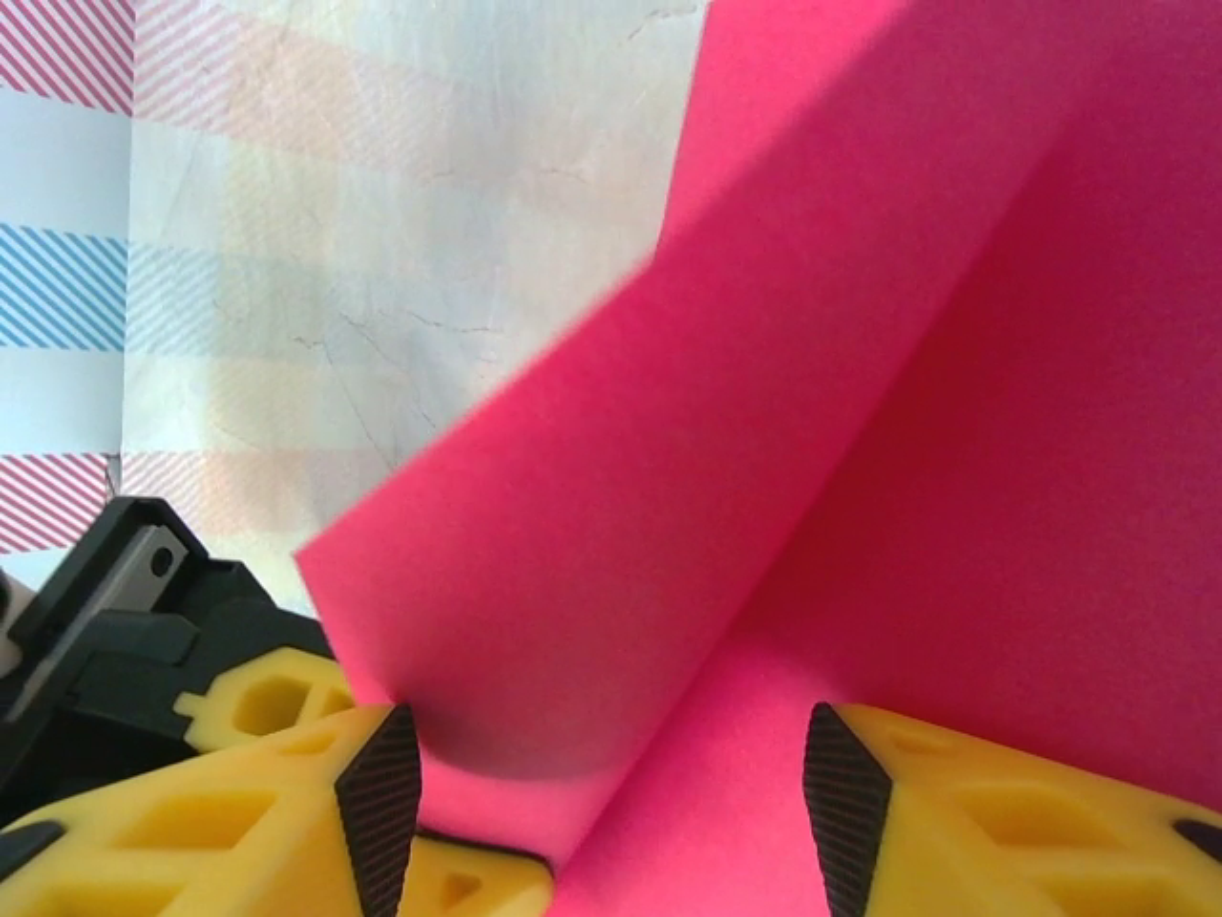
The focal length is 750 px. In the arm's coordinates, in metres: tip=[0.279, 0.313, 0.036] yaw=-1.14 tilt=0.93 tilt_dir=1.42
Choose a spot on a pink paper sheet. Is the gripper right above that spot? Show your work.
Pink paper sheet: pixel (545, 577)
Spot straight below the gripper: (735, 701)
Gap right in the image: about -0.005 m
Gap up in the image: about 0.021 m
Image right, in the arm's axes = (cos(yaw), sin(yaw)) = (cos(-1.14), sin(-1.14)) = (0.418, -0.909)
Image up, in the arm's axes = (-sin(yaw), cos(yaw)) = (0.909, 0.418)
Move = gap right * image right + gap up * image up = -0.005 * (0.418, -0.909) + 0.021 * (0.909, 0.418) = (0.017, 0.013) m
Goal = tip + move = (0.279, 0.313) + (0.017, 0.013) = (0.296, 0.326) m
Distance to move = sqrt(0.017^2 + 0.013^2) = 0.021 m
Lined up (within 0.02 m)? 0.021 >= 0.02, so no
